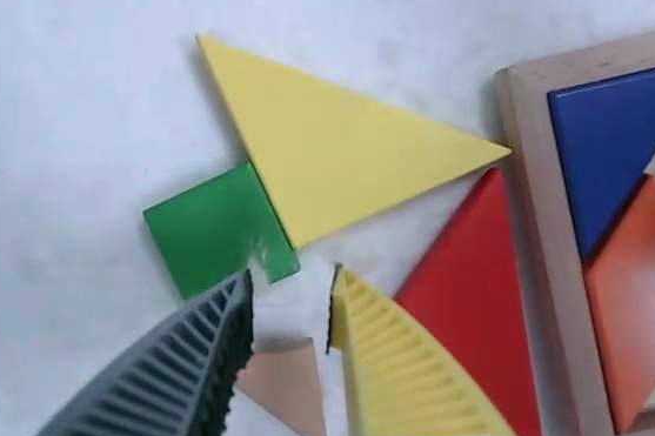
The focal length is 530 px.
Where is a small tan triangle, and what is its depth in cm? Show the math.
Pixel: (286, 388)
Endpoints: (255, 401), (322, 394)
Size in pixels = sqrt((322 - 255)**2 + (401 - 394)**2) = 67 px
Real size ~ 2.1 cm
Depth = focal length * real size / size in pixels = 530 * 2.1 / 67 = 16.6 cm
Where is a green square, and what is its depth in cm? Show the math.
Pixel: (219, 229)
Endpoints: (167, 266), (275, 214)
Size in pixels = sqrt((275 - 167)**2 + (266 - 214)**2) = 120 px
Real size ~ 3.6 cm
Depth = focal length * real size / size in pixels = 530 * 3.6 / 120 = 15.9 cm
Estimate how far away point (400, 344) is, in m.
0.108
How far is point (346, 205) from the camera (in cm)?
15.6
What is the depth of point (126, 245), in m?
0.165
